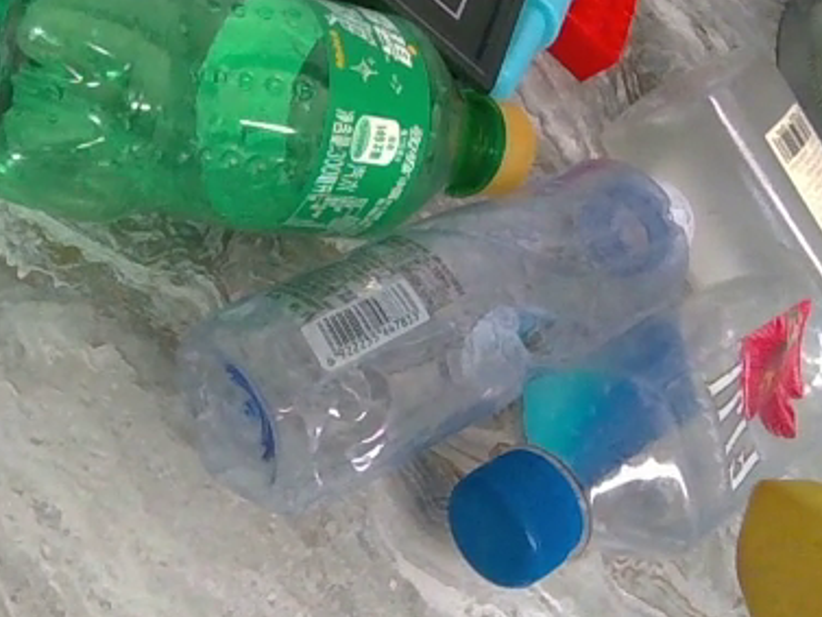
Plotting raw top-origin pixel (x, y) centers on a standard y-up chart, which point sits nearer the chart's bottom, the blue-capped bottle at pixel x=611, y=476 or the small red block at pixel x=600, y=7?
The small red block

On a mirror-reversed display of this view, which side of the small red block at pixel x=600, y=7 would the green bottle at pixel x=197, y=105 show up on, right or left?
Right

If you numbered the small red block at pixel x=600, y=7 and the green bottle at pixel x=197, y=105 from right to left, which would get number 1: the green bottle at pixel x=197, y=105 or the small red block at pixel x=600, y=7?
The small red block

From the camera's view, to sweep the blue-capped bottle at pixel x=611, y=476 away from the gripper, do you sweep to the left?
No

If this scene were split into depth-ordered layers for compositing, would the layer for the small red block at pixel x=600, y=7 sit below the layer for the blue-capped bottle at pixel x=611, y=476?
Yes

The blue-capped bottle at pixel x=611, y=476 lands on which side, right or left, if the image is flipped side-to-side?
Left

